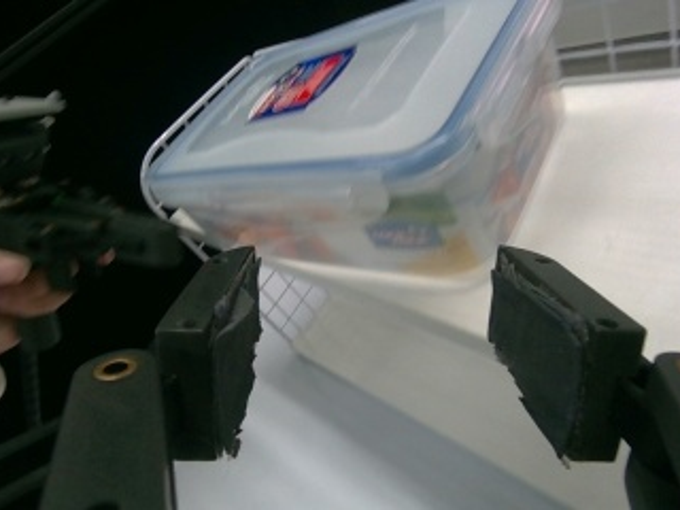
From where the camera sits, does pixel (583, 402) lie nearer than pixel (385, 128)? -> yes
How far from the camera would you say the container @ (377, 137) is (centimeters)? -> about 16.0 cm
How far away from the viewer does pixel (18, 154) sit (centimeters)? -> about 27.9 cm
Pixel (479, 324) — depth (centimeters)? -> about 16.7 cm
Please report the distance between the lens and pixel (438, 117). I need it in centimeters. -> about 15.0 cm
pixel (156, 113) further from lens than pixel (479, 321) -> yes
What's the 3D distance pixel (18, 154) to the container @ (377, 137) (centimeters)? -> about 24.3 cm
